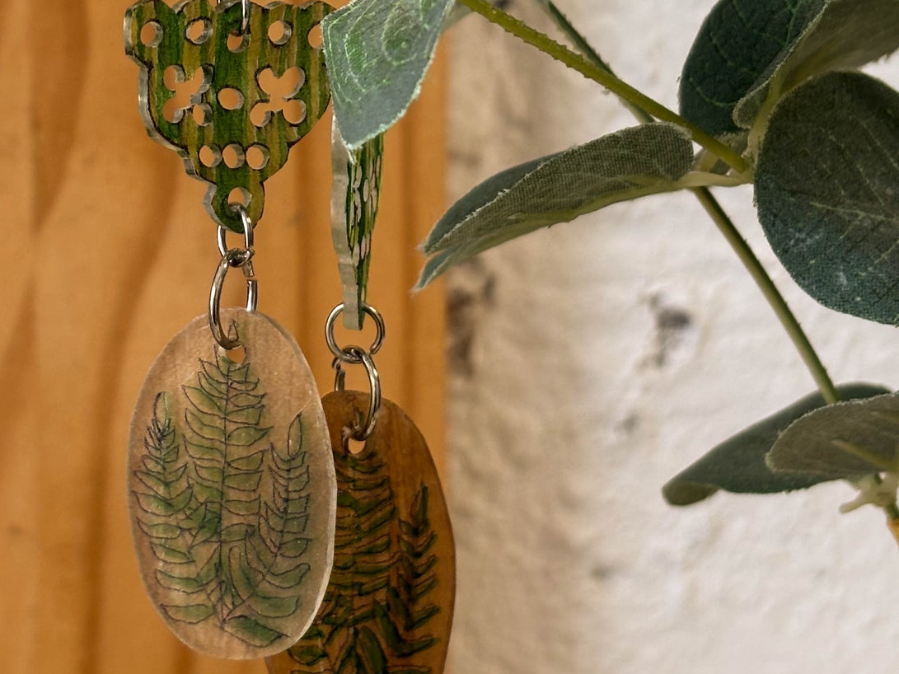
So how far away from us is the jump ring near column 374, row 389 in this picture?
6.9 in
How far off is the green painted wood charm near column 376, row 586 from whoever took this picture?
6.9 in
Does the oval wooden pendant near column 232, row 489 fall at a range of less than 10 in from the camera?
yes
Kindly provide the distance between the green painted wood charm near column 376, row 586 and the dangle earring near column 232, row 361.
1.0 in
